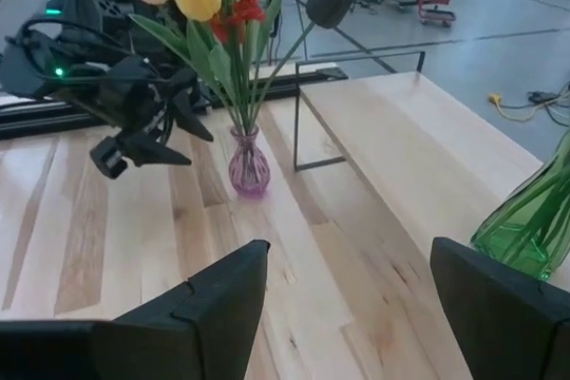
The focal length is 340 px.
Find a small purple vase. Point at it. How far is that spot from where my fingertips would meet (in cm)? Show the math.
Where the fingertips would meet: at (351, 250), depth ≈ 10.9 cm
Small purple vase: at (249, 168), depth ≈ 48.6 cm
Ahead = object depth - fingertip depth = 48.6 - 10.9 = 37.7 cm
Right of the fingertips ≈ -10.7 cm
Down from the fingertips ≈ -5.2 cm
Straight-line distance = √(ahead² + right² + down²) = √(37.7² + (-10.7)² + (-5.2)²) = 39.5 cm
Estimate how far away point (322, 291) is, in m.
0.406
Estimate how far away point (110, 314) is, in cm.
37.3
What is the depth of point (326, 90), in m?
0.474
